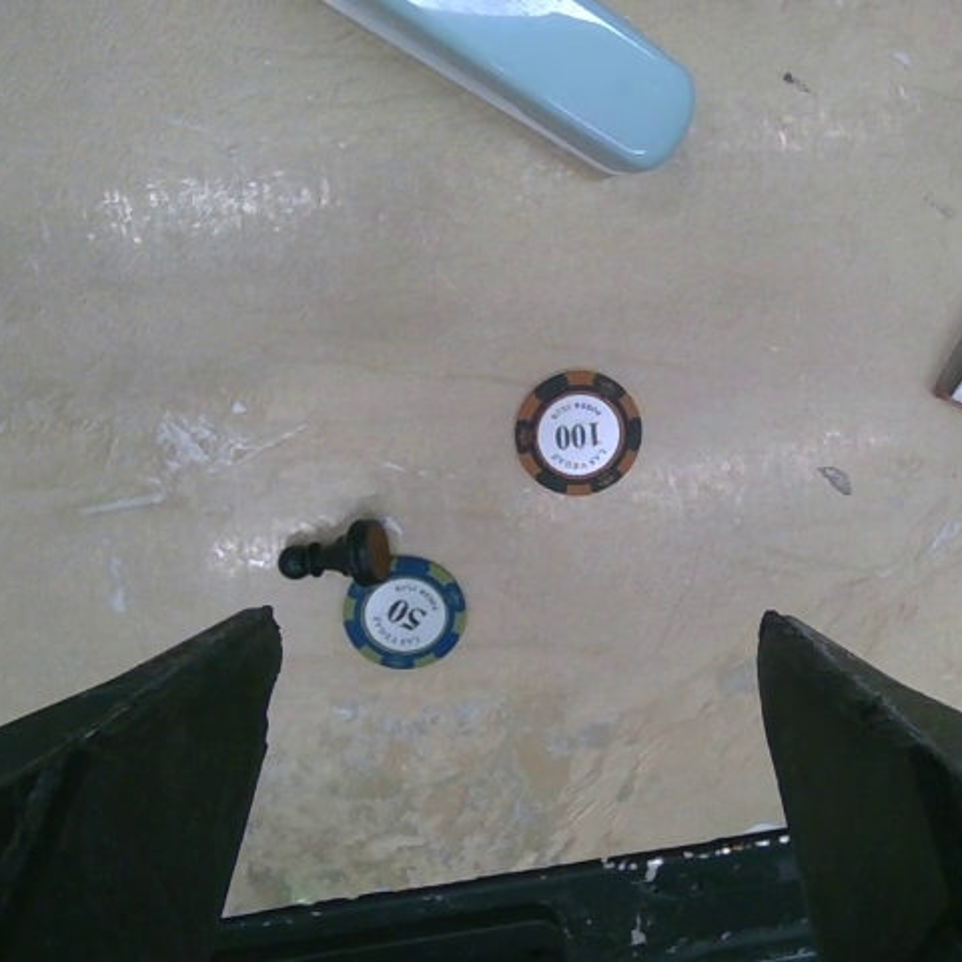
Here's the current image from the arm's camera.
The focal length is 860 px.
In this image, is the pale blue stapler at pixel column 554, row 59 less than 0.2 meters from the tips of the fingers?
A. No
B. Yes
B
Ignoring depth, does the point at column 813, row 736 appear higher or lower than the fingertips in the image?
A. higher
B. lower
B
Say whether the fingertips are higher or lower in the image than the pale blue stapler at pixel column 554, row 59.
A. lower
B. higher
A
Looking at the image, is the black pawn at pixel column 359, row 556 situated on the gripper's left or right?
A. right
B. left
B
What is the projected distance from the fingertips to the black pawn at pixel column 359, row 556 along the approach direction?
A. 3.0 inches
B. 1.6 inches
A
